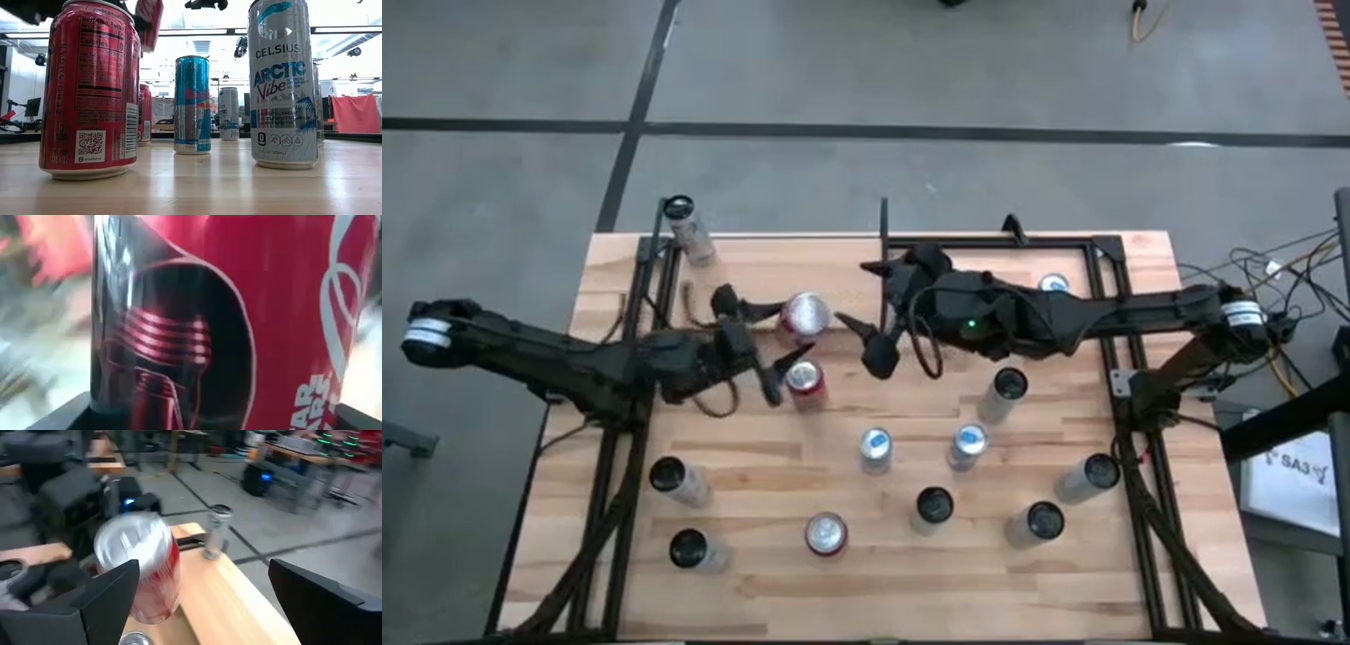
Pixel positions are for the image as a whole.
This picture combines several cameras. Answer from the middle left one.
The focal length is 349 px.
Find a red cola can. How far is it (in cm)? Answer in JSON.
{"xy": [233, 334], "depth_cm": 6.7}
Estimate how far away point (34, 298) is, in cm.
467.8
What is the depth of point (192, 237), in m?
0.06
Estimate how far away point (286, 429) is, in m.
0.07
